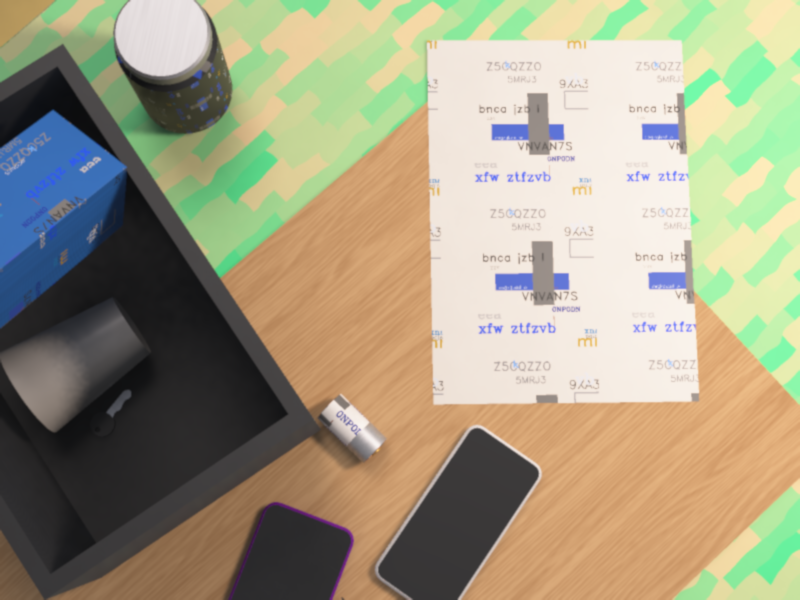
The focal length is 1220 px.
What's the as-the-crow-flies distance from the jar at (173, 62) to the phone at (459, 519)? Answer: approximately 40.0 cm
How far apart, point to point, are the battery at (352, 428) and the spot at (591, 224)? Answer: approximately 25.3 cm
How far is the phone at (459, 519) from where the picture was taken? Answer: approximately 93.1 cm
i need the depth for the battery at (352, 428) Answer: approximately 92.0 cm
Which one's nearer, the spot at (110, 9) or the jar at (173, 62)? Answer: the jar at (173, 62)
